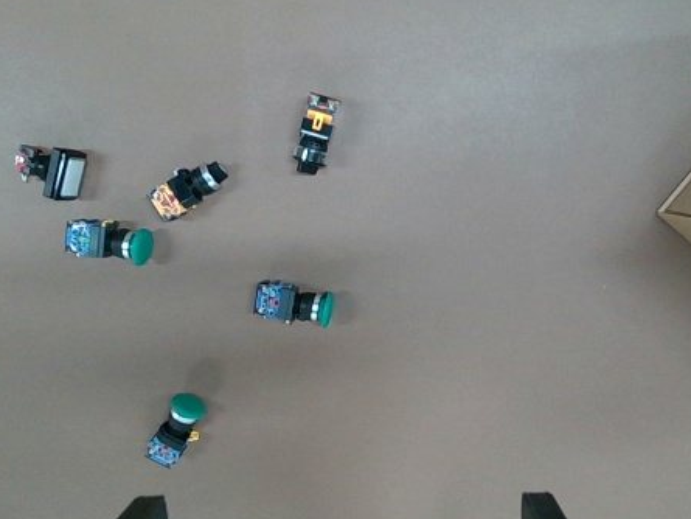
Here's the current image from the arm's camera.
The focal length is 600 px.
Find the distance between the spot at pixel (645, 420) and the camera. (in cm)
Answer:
64 cm
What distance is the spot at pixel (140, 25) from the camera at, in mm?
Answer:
611 mm
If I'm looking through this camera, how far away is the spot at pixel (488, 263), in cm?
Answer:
63 cm
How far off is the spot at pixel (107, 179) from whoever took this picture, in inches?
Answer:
25 in
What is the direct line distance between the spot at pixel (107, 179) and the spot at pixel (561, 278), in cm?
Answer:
48 cm
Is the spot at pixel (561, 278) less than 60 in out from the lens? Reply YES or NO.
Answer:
YES
